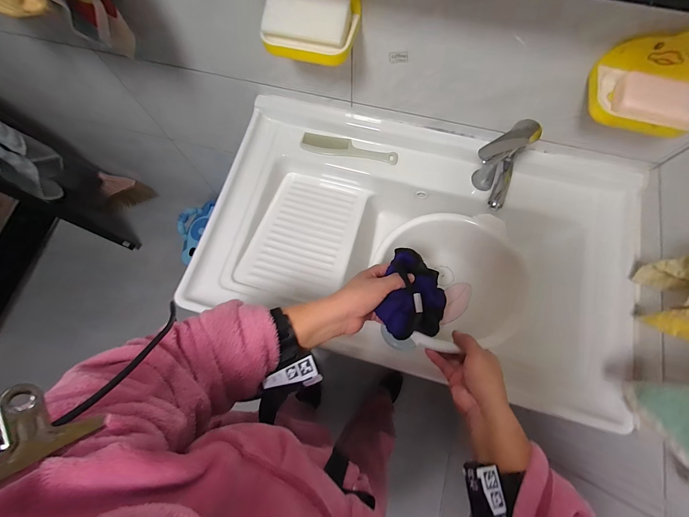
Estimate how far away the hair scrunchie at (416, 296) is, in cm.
45.7
